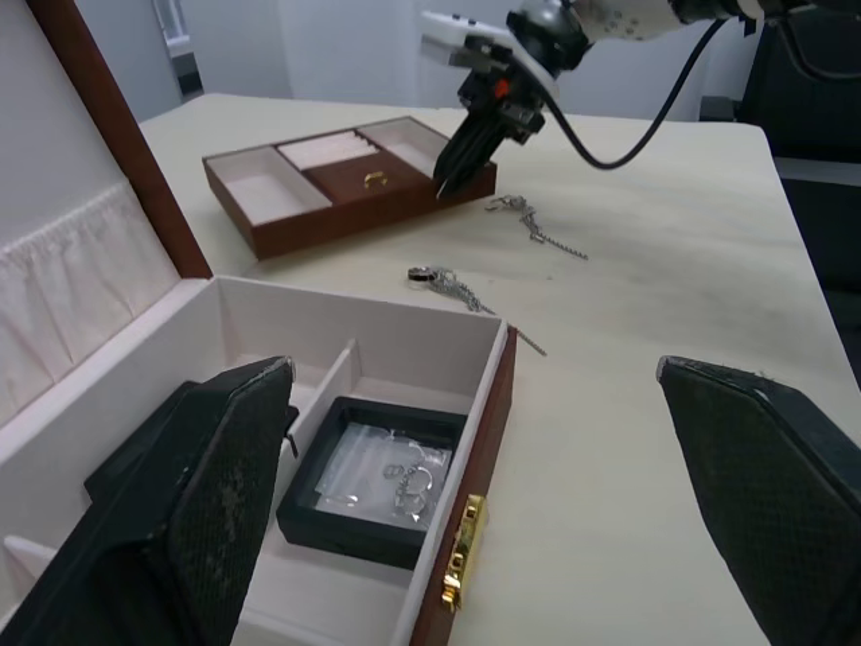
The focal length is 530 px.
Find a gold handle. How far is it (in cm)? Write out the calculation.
Position in the image: (467, 539)
Edges: (449, 608), (480, 495)
Size in the image = √((480 - 449)² + (608 - 495)²) = 117 px
True size ≈ 3.7 cm
Distance = focal length · true size / size in the image = 530 · 3.7 / 117 = 16.8 cm
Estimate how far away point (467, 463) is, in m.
0.190
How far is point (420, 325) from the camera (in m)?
0.259
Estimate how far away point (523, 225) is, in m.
0.441
